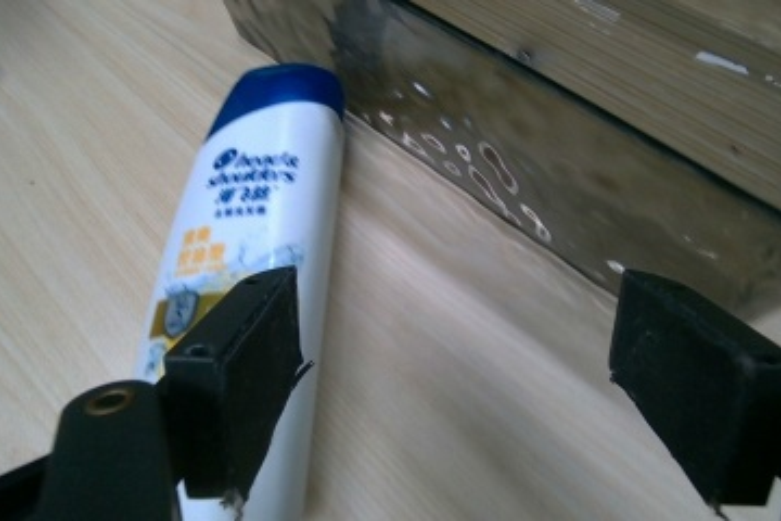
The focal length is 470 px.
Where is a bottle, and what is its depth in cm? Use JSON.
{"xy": [254, 218], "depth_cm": 15.6}
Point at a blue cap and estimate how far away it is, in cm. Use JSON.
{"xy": [270, 85], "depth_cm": 18.3}
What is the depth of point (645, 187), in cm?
12.0
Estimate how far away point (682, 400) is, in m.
0.076
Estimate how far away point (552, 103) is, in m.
0.121
